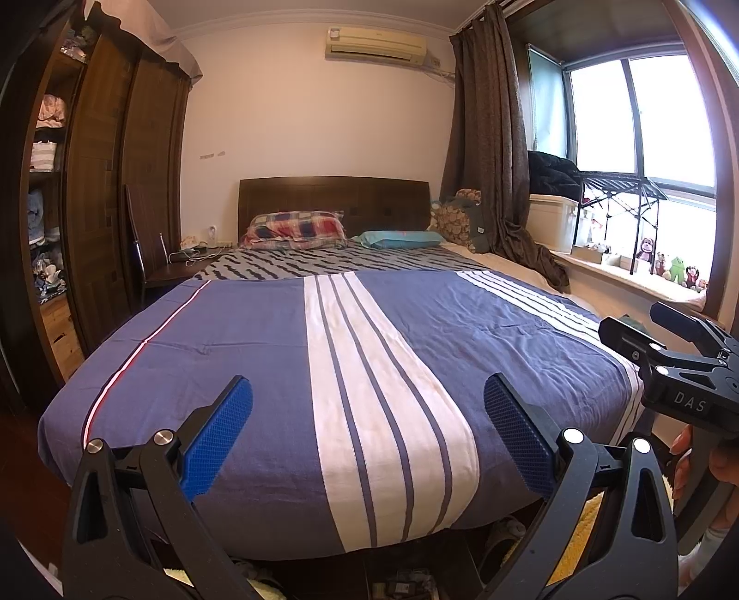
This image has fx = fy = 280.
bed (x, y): (258,351)
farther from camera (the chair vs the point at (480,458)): The chair
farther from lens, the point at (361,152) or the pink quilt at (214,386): Can't see any pink quilt
